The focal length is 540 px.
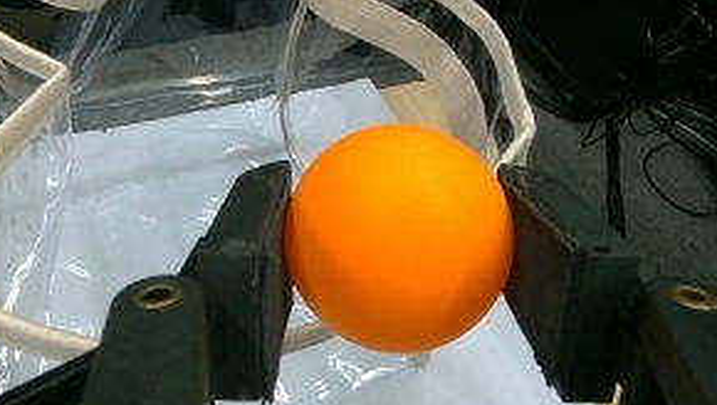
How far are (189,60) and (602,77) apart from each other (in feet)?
4.616

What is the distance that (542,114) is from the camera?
158.1 cm

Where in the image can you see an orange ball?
[399,238]

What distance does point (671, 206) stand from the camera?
1.458 meters

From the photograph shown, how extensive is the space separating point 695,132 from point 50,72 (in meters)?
1.877

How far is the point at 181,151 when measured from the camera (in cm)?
41.9

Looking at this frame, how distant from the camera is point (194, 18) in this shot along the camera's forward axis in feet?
1.072

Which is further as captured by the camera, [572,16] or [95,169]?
[572,16]

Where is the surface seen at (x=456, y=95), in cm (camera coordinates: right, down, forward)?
(5.3, -5.8, 28.8)

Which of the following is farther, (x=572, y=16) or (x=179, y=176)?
(x=572, y=16)

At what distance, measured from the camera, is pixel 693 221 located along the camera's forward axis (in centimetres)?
144.2

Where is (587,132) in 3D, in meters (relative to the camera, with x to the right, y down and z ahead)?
(0.672, -0.208, 1.577)

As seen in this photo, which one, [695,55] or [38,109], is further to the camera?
[695,55]

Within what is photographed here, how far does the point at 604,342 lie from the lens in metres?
0.074

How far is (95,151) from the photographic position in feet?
1.315

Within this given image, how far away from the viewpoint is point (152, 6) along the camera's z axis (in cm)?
30.2

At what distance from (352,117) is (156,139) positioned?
6.68 inches

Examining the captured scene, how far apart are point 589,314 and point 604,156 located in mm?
1610
